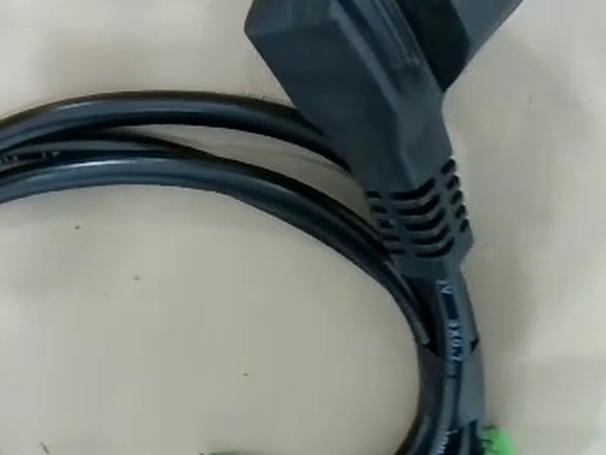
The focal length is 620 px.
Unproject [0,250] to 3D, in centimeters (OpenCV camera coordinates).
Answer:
(-7.0, 0.4, 13.2)

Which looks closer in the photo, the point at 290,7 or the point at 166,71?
the point at 290,7

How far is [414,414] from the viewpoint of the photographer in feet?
0.466

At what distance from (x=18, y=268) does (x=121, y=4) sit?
63mm

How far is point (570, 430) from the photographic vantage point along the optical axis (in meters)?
0.143

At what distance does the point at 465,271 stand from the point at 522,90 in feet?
0.132

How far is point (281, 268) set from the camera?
0.131 meters

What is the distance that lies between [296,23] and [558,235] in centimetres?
7.8

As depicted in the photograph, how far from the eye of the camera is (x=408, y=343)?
0.136 meters

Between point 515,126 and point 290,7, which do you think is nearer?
point 290,7

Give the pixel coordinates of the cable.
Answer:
(11, 154)

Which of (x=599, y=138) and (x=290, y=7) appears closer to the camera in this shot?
(x=290, y=7)

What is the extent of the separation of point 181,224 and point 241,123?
0.026 m

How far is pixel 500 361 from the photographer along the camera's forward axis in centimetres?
13.7

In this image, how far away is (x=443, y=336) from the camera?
0.122 meters

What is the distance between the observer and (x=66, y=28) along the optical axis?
0.117m

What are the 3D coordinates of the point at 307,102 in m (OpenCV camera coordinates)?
(0.000, -0.018, 0.090)

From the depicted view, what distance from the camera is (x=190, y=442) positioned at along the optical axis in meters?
0.147
